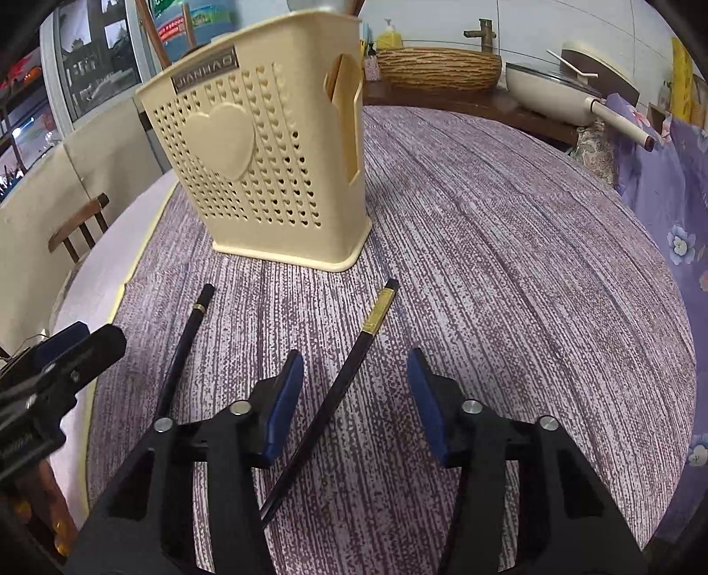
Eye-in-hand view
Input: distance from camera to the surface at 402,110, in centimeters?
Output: 44.7 centimeters.
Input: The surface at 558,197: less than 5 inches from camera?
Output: Nope.
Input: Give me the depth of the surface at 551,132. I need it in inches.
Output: 17.5 inches.
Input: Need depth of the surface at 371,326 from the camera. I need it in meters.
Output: 0.146 meters.
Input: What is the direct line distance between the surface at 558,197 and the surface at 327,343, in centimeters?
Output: 27.4 centimeters.
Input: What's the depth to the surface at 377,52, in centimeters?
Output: 56.6 centimeters.
